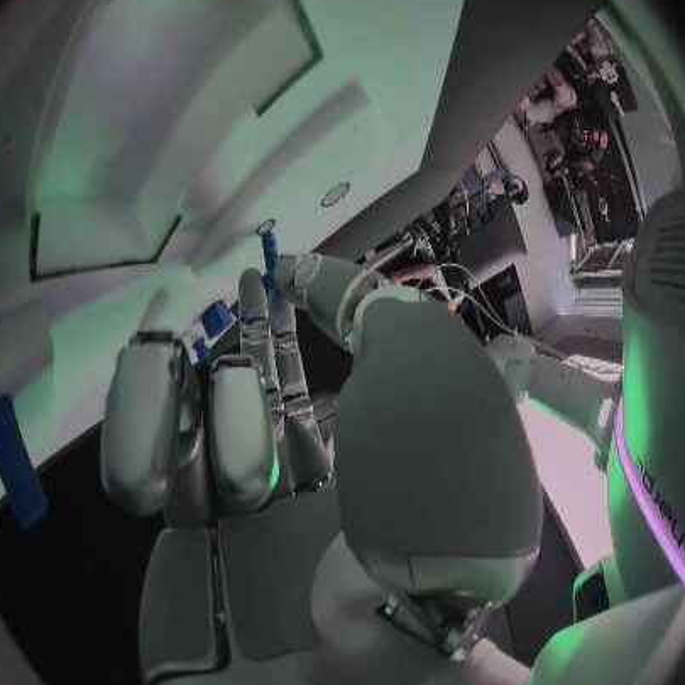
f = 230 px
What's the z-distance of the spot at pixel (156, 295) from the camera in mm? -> It's about 99mm away.
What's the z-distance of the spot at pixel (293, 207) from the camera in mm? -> It's about 124mm away.
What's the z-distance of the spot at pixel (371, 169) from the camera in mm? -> It's about 148mm away.
